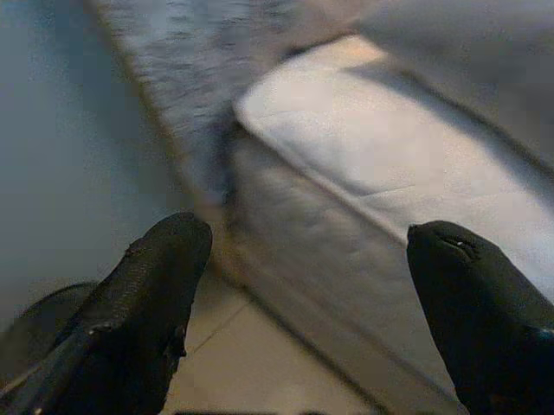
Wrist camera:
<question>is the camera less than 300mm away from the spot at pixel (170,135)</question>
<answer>no</answer>
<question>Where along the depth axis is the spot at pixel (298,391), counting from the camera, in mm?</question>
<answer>Approximately 793mm.</answer>
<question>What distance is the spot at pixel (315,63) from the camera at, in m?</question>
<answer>Estimated at 0.541m.</answer>
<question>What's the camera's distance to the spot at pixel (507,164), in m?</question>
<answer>Roughly 0.374m from the viewpoint.</answer>
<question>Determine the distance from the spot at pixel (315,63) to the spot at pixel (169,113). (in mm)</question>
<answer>Roughly 238mm.</answer>
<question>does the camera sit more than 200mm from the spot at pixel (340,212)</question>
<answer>yes</answer>
